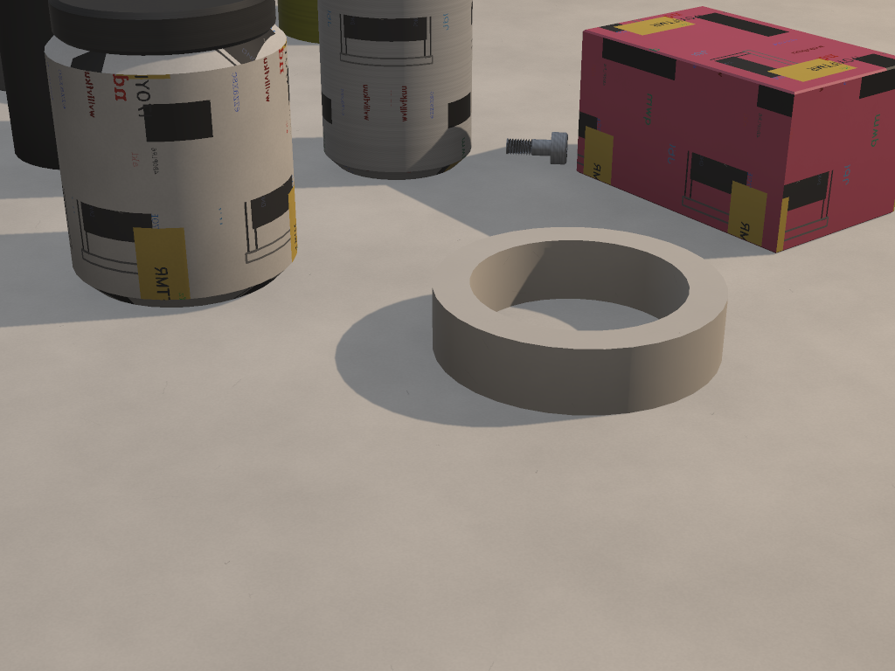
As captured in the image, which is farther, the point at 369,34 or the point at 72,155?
the point at 369,34

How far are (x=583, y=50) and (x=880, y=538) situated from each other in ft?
1.010

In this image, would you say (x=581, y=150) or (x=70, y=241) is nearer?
(x=70, y=241)

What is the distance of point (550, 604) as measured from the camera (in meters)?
0.358

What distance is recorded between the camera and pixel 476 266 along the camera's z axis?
493 mm

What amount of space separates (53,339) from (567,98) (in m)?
0.358

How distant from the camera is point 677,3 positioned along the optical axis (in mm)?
957

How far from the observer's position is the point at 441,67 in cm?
61.8

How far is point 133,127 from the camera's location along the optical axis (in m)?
0.481

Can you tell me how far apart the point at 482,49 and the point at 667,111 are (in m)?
0.278

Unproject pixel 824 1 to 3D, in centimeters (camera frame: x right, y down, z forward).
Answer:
(26.2, -23.2, 96.1)

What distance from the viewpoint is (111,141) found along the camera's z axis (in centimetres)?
48.5

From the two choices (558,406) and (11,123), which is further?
(11,123)

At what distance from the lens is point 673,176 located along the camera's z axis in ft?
1.965

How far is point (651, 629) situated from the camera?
0.349m

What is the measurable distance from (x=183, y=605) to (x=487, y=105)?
0.442 meters

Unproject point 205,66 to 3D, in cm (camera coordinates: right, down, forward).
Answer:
(-8.3, -9.3, 47.7)

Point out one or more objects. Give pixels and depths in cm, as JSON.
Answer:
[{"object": "jar", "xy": [173, 147], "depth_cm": 48.4}]
